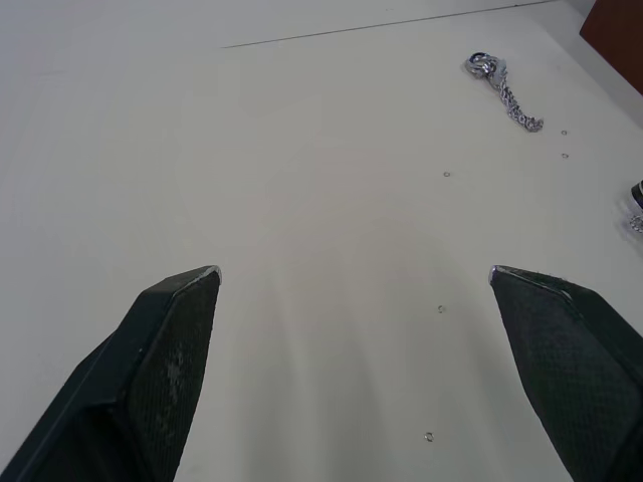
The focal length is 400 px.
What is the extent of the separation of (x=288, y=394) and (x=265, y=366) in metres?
0.014

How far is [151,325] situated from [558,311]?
0.072 m

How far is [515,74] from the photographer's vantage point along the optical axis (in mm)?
258

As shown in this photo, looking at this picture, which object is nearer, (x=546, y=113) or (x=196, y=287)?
(x=196, y=287)

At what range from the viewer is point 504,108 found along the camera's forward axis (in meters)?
0.238

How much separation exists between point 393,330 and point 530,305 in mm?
83

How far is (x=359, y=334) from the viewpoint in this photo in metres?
0.161

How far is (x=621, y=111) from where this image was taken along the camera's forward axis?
0.233 metres

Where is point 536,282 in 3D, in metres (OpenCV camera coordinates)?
(0.044, 0.009, 0.081)

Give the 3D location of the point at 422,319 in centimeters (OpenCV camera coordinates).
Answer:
(4.1, 3.2, 16.1)

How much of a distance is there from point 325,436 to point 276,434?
0.017m

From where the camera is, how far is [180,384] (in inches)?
2.84

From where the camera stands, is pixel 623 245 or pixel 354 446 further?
pixel 623 245

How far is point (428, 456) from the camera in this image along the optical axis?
0.432ft

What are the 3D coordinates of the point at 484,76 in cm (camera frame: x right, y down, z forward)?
(10.7, -10.7, 25.7)

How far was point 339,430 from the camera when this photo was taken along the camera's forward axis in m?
0.142

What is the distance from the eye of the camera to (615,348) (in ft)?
0.199

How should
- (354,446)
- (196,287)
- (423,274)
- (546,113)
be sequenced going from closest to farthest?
(196,287), (354,446), (423,274), (546,113)

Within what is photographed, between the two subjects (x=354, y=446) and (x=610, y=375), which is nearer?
(x=610, y=375)

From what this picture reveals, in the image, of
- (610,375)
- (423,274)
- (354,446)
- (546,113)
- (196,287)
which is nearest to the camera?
(610,375)

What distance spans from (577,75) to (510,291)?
238mm

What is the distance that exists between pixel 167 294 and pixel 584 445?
78 mm

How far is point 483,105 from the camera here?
9.50 inches
